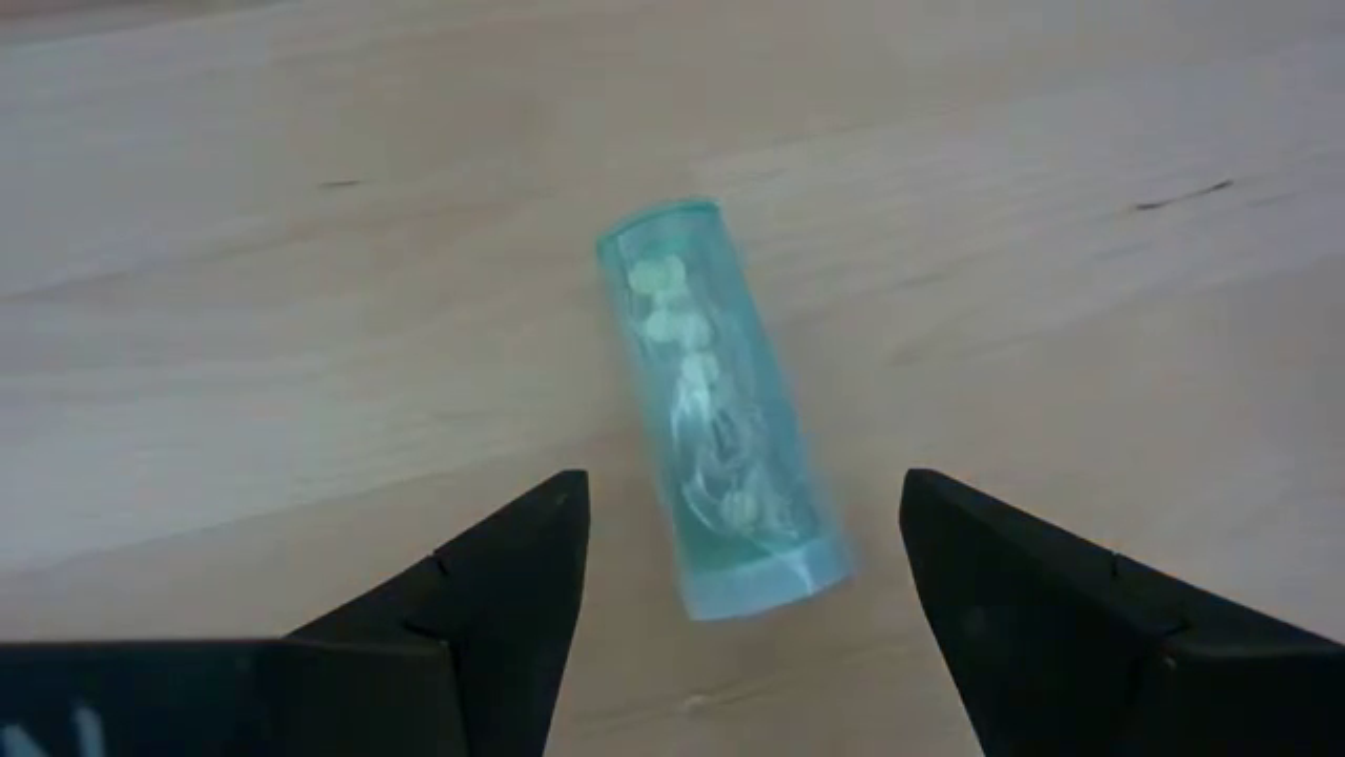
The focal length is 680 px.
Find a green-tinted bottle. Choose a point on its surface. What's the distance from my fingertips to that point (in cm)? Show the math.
Where the fingertips would meet: pixel (741, 503), depth ≈ 11.0 cm
Green-tinted bottle: pixel (721, 411), depth ≈ 11.4 cm
Forward = object depth - fingertip depth = 11.4 - 11.0 = 0.4 cm
Right of the fingertips ≈ -0.3 cm
Down from the fingertips ≈ -1.5 cm
Straight-line distance = sqrt(forward^2 + right^2 + down^2) = sqrt(0.4^2 + (-0.3)^2 + (-1.5)^2) = 1.6 cm
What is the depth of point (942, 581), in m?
0.089
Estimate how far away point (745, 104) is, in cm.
13.0
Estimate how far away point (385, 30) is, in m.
0.128
